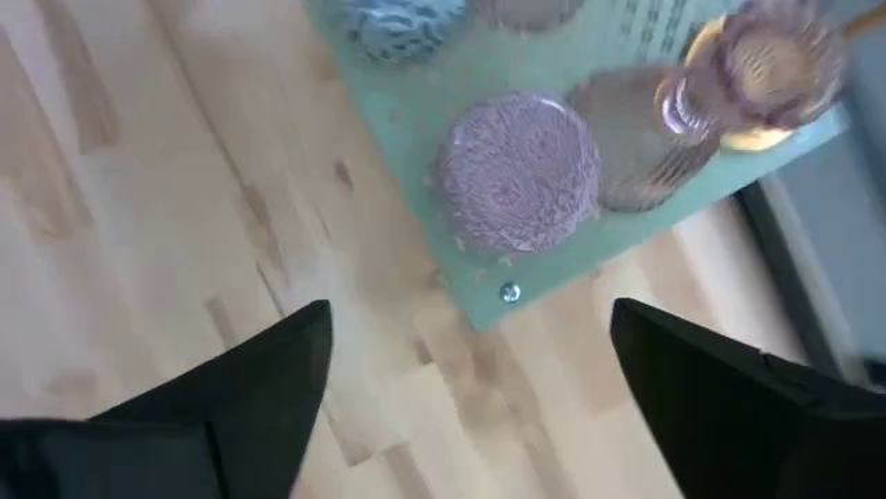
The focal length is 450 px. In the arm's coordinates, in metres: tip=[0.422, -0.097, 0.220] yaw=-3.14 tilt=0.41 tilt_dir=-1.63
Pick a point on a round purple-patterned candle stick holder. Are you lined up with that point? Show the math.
Round purple-patterned candle stick holder: pixel (521, 158)
Going straight down, the gripper lands at: (459, 298)
Offset right in the image ≈ 0.019 m
Offset up in the image ≈ 0.053 m
Image right, in the arm's axes = (cos(yaw), sin(yaw)) = (cos(-3.14), sin(-3.14)) = (-1.000, -0.002)
Image up, in the arm's axes = (-sin(yaw), cos(yaw)) = (0.002, -1.000)
Move = offset right × image right + offset up × image up = 0.019 × (-1.000, -0.002) + 0.053 × (0.002, -1.000) = (-0.019, -0.053) m
Target = tip + move = (0.422, -0.097) + (-0.019, -0.053) = (0.403, -0.150) m
Length of the move = √((-0.019)² + (-0.053)²) = 0.056 m
Lined up (within 0.02 m)? 0.056 ≥ 0.02, so no
